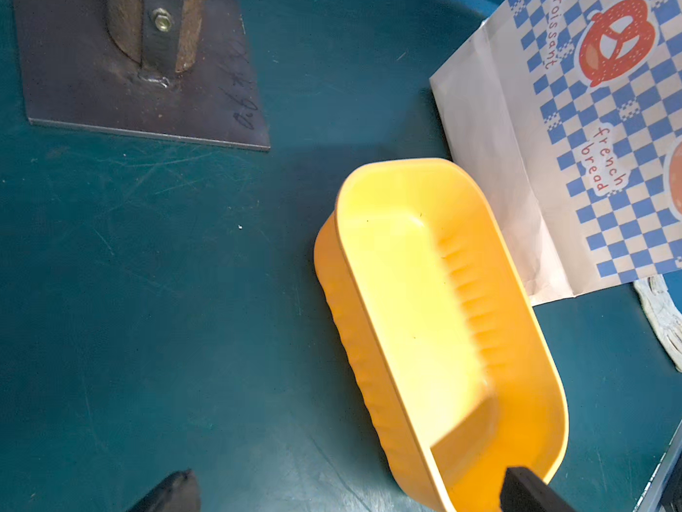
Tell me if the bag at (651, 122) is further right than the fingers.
yes
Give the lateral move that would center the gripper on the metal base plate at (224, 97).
9.6 centimetres left
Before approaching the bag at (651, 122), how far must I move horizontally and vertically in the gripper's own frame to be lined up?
22.7 centimetres right and 7.5 centimetres up
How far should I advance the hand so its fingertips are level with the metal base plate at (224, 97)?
about 21.1 centimetres
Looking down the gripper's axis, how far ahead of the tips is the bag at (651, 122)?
about 21.1 centimetres
